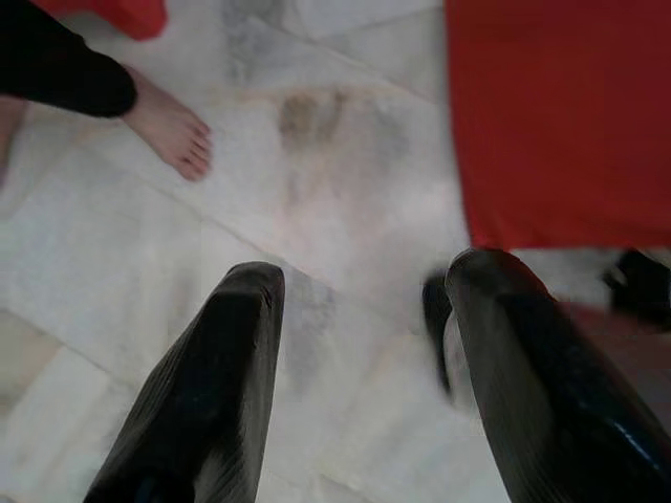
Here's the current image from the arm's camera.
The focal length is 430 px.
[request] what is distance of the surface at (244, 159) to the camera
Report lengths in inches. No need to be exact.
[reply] 26 inches.
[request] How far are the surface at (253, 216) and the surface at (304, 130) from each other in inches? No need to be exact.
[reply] 6 inches.
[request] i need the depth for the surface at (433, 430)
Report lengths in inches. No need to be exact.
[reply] 25 inches.
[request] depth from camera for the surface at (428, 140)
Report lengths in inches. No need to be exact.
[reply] 25 inches.
